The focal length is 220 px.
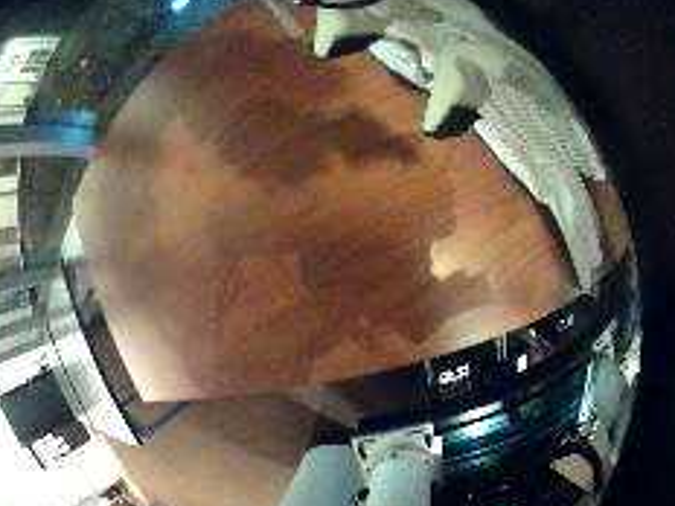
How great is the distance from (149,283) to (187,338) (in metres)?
0.122

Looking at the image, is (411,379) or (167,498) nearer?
(411,379)

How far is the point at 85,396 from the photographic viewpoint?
0.394m

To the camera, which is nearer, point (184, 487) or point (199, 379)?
point (199, 379)

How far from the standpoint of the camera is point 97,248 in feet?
0.985

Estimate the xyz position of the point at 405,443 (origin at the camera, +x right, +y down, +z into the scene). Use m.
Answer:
(0.128, 0.261, 0.252)

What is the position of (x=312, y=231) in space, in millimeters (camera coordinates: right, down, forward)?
(-25, -23, 235)

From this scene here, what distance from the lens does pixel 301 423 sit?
0.982 metres

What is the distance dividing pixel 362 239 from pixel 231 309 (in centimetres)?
17.8

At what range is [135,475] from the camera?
1.406 meters

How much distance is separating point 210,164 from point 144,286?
24.0 cm

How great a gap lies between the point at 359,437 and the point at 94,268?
664 millimetres

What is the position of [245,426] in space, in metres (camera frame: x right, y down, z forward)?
(-0.533, 1.131, 1.037)

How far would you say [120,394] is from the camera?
3.697 ft

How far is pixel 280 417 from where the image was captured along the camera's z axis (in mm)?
1000

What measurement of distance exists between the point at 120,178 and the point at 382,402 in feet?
4.118

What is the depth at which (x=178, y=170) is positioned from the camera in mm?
261

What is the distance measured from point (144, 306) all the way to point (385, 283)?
390 mm

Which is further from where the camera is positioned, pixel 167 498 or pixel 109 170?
pixel 167 498

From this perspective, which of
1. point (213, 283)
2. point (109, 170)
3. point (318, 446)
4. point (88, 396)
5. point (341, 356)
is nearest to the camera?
point (341, 356)

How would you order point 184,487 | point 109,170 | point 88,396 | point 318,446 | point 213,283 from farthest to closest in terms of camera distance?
point 184,487
point 318,446
point 88,396
point 109,170
point 213,283

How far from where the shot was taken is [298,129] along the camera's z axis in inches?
9.37

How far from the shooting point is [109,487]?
1.147 metres
